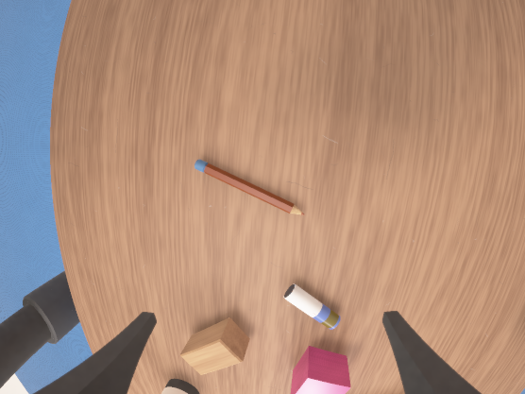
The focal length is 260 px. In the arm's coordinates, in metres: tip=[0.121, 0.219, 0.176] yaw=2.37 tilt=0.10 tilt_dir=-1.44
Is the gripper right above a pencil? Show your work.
Pencil: pixel (246, 187)
Going straight down, the gripper lands at: (288, 225)
Gap right in the picture ≈ -0.028 m
Gap up in the picture ≈ 0.032 m
Picture right, in the arm's axes = (cos(yaw), sin(yaw)) = (cos(2.37), sin(2.37)) = (-0.717, 0.697)
Picture up, in the arm's axes = (-sin(yaw), cos(yaw)) = (-0.697, -0.717)
Move = gap right × picture right + gap up × picture up = -0.028 × (-0.717, 0.697) + 0.032 × (-0.697, -0.717) = (-0.002, -0.042) m
Target = tip + move = (0.121, 0.219) + (-0.002, -0.042) = (0.119, 0.177) m
Length of the move = √((-0.002)² + (-0.042)²) = 0.042 m
Lined up (within 0.02 m)? 0.042 ≥ 0.02, so no
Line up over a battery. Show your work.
Battery: pixel (312, 306)
Going straight down, the gripper lands at: (288, 225)
Gap right in the picture ≈ 0.018 m
Gap up in the picture ≈ -0.062 m
Picture right, in the arm's axes = (cos(yaw), sin(yaw)) = (cos(2.37), sin(2.37)) = (-0.717, 0.697)
Picture up, in the arm's axes = (-sin(yaw), cos(yaw)) = (-0.697, -0.717)
Move = gap right × picture right + gap up × picture up = 0.018 × (-0.717, 0.697) + (-0.062) × (-0.697, -0.717) = (0.030, 0.057) m
Target = tip + move = (0.121, 0.219) + (0.030, 0.057) = (0.151, 0.276) m
Length of the move = √(0.030² + 0.057²) = 0.064 m
Lined up already (within 0.02 m)? 0.064 ≥ 0.02, so no
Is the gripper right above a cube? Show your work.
Cube: pixel (320, 378)
Going straight down, the gripper lands at: (288, 225)
Gap right in the picture ≈ 0.026 m
Gap up in the picture ≈ -0.123 m
Picture right, in the arm's axes = (cos(yaw), sin(yaw)) = (cos(2.37), sin(2.37)) = (-0.717, 0.697)
Picture up, in the arm's axes = (-sin(yaw), cos(yaw)) = (-0.697, -0.717)
Move = gap right × picture right + gap up × picture up = 0.026 × (-0.717, 0.697) + (-0.123) × (-0.697, -0.717) = (0.067, 0.106) m
Target = tip + move = (0.121, 0.219) + (0.067, 0.106) = (0.188, 0.325) m
Length of the move = √(0.067² + 0.106²) = 0.125 m
Lined up (within 0.02 m)? 0.125 ≥ 0.02, so no
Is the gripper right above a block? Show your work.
Block: pixel (216, 347)
Going straight down, the gripper lands at: (288, 225)
Gap right in the picture ≈ -0.059 m
Gap up in the picture ≈ -0.095 m
Picture right, in the arm's axes = (cos(yaw), sin(yaw)) = (cos(2.37), sin(2.37)) = (-0.717, 0.697)
Picture up, in the arm's axes = (-sin(yaw), cos(yaw)) = (-0.697, -0.717)
Move = gap right × picture right + gap up × picture up = -0.059 × (-0.717, 0.697) + (-0.095) × (-0.697, -0.717) = (0.109, 0.027) m
Target = tip + move = (0.121, 0.219) + (0.109, 0.027) = (0.230, 0.246) m
Length of the move = √(0.109² + 0.027²) = 0.112 m
Lined up (within 0.02 m)? 0.112 ≥ 0.02, so no
